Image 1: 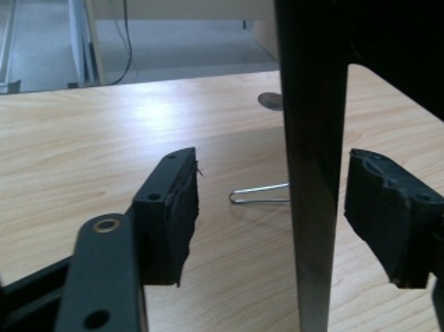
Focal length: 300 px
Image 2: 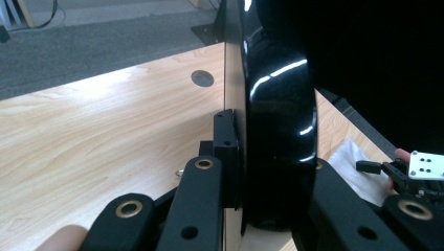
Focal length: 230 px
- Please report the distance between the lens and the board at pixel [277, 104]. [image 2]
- It's about 0.057 m away.
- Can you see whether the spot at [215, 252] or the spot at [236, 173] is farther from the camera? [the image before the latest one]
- The spot at [236, 173], I'd say.
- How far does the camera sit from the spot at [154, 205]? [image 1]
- That's 0.072 m.
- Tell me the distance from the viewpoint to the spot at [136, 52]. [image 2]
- 1.352 m from the camera.
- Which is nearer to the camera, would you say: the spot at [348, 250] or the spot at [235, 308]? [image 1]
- The spot at [235, 308] sits closer.
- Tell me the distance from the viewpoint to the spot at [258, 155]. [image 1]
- 0.346 m or so.
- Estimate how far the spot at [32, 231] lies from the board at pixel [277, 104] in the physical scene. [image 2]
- Around 0.334 m.
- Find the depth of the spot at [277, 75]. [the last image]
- The spot at [277, 75] sits about 0.058 m away.
